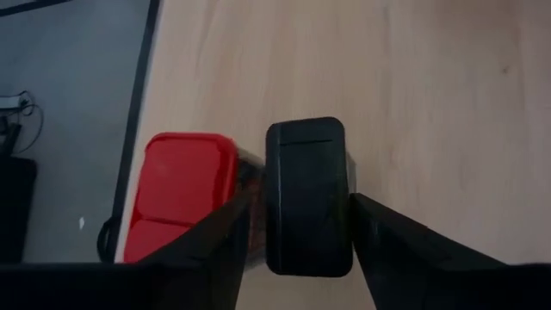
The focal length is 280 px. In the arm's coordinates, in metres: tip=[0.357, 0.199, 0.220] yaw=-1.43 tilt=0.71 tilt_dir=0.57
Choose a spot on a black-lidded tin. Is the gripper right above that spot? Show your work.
Black-lidded tin: pixel (307, 194)
Where the gripper would land: (303, 206)
Offset right in the image ≈ 0.005 m
Offset up in the image ≈ 0.003 m
Image right, in the arm's axes = (cos(yaw), sin(yaw)) = (cos(-1.43), sin(-1.43)) = (0.140, -0.990)
Image up, in the arm's axes = (-sin(yaw), cos(yaw)) = (0.990, 0.140)
Move = offset right · image right + offset up · image up = 0.005 · (0.140, -0.990) + 0.003 · (0.990, 0.140) = (0.004, -0.005) m
Goal = tip + move = (0.357, 0.199) + (0.004, -0.005) = (0.361, 0.194) m
Length of the move = √(0.004² + (-0.005)²) = 0.006 m
Lined up (within 0.02 m)? 0.006 < 0.02, so yes
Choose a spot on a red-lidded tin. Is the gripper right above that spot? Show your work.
Red-lidded tin: pixel (179, 189)
Where the gripper would land: (303, 206)
Offset right in the image ≈ -0.047 m
Offset up in the image ≈ 0.007 m
Image right, in the arm's axes = (cos(yaw), sin(yaw)) = (cos(-1.43), sin(-1.43)) = (0.140, -0.990)
Image up, in the arm's axes = (-sin(yaw), cos(yaw)) = (0.990, 0.140)
Move = offset right · image right + offset up · image up = -0.047 · (0.140, -0.990) + 0.007 · (0.990, 0.140) = (0.000, 0.048) m
Goal = tip + move = (0.357, 0.199) + (0.000, 0.048) = (0.357, 0.247) m
Length of the move = √(0.000² + 0.048²) = 0.048 m
Lined up (within 0.02 m)? 0.048 ≥ 0.02, so no
